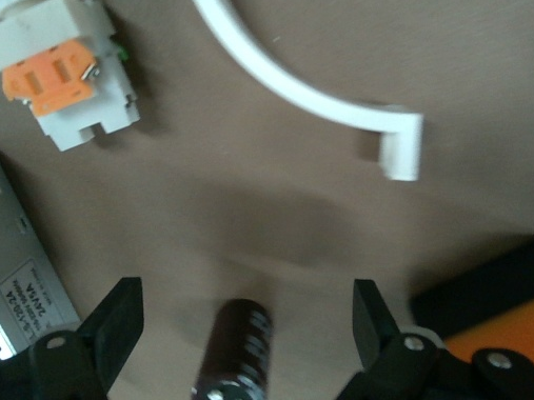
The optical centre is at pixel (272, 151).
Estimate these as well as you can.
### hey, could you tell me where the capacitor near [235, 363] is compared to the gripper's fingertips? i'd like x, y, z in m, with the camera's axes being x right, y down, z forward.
(-0.004, 0.021, -0.005)

